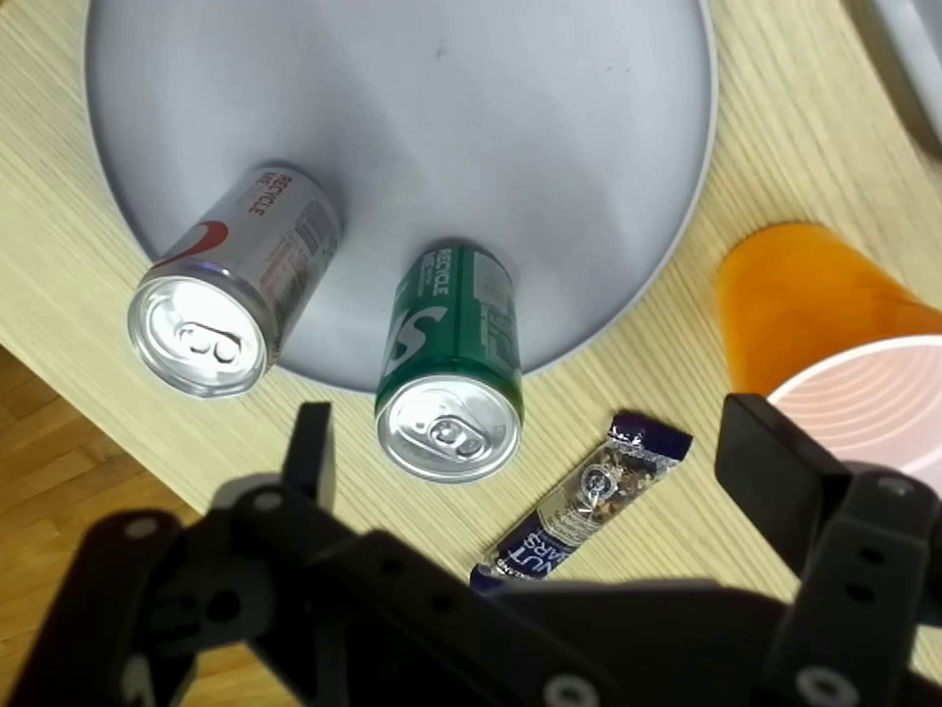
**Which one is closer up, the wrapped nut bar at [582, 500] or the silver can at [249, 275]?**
Pretty sure it's the silver can.

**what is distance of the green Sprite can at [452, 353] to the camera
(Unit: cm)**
It's 25.9cm away.

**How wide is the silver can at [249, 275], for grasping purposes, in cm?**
Close to 5.3cm.

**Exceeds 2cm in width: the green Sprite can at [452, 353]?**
Yes

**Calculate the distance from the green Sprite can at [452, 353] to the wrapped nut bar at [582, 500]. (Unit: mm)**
Around 178mm.

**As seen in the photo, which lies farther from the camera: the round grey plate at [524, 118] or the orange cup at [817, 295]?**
The round grey plate lies farther out.

